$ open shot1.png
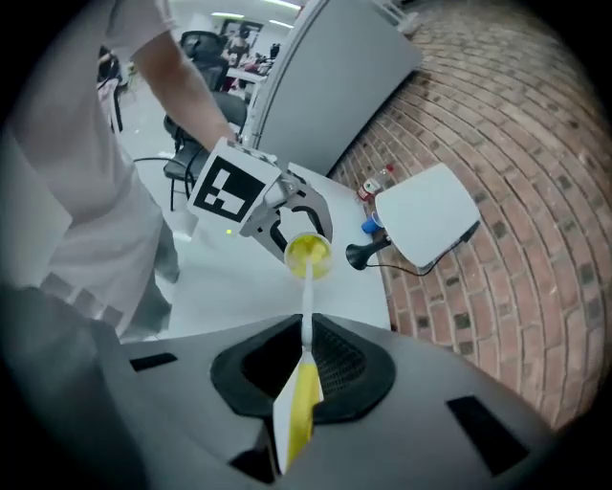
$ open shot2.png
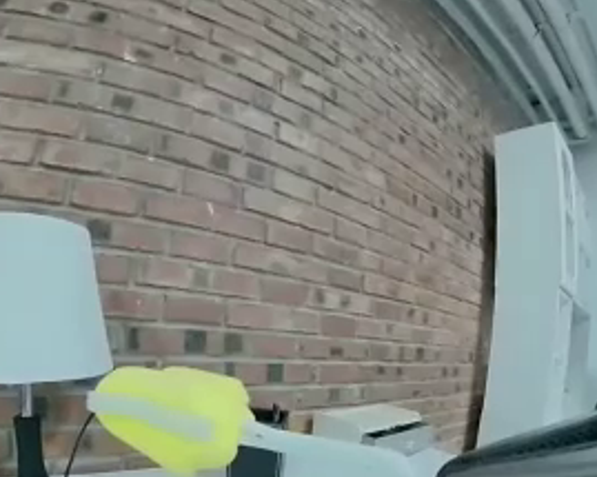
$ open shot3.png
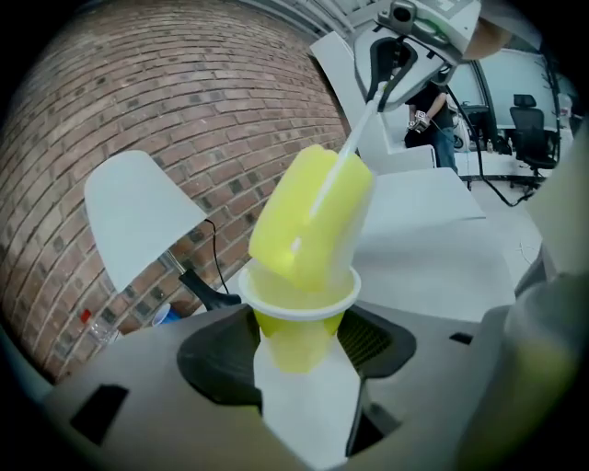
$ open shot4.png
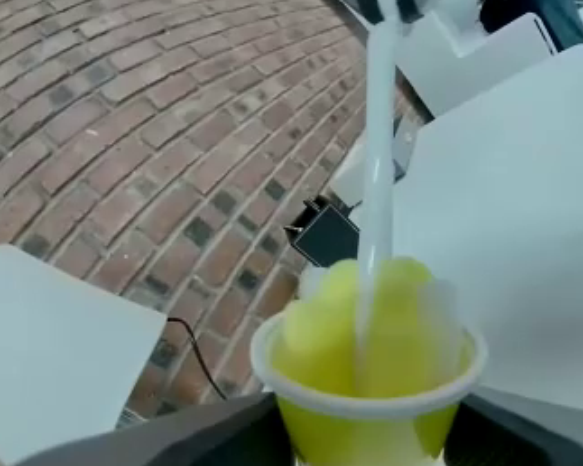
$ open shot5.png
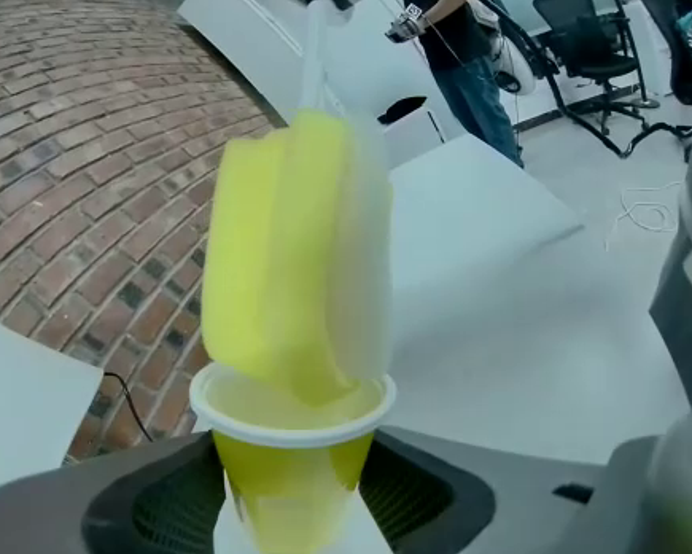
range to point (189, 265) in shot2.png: 0.59 m.
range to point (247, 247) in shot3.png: 0.46 m.
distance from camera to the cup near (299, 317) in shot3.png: 0.05 m.
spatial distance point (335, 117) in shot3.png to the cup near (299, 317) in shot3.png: 1.33 m.
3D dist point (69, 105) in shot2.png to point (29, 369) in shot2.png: 0.47 m.
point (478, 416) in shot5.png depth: 0.17 m.
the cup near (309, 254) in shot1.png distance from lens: 0.22 m.
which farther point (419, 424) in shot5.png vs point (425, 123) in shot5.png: Point (425, 123) in shot5.png.
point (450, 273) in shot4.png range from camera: 0.26 m.
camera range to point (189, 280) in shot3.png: 0.23 m.
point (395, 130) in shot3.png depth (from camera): 1.28 m.
